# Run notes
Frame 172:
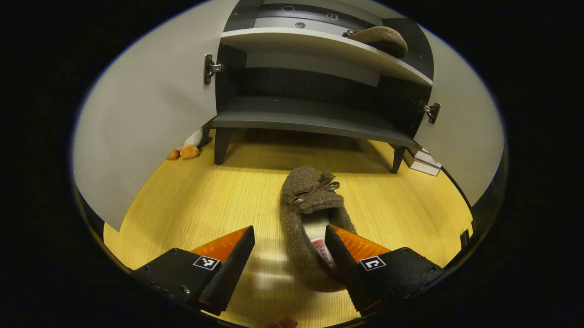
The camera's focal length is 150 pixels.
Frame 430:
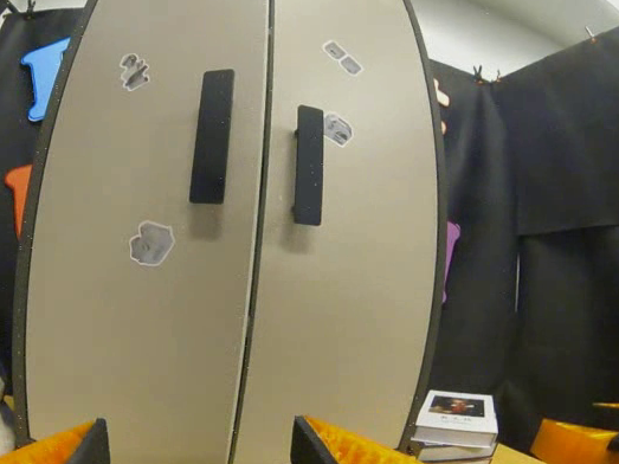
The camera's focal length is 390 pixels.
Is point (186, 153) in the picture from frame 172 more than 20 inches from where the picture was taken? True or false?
False

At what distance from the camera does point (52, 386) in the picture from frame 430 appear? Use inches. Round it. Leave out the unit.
12

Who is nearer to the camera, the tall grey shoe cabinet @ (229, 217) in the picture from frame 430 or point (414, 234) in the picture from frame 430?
tall grey shoe cabinet @ (229, 217) in the picture from frame 430

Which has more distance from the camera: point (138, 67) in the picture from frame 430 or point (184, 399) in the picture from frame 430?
point (138, 67) in the picture from frame 430

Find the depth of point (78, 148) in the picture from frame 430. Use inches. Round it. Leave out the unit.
14

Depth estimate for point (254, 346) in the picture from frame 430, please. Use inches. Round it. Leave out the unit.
12

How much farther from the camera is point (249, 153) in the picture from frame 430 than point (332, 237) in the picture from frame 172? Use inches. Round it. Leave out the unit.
8

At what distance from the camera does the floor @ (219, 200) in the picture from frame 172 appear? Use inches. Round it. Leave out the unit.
9

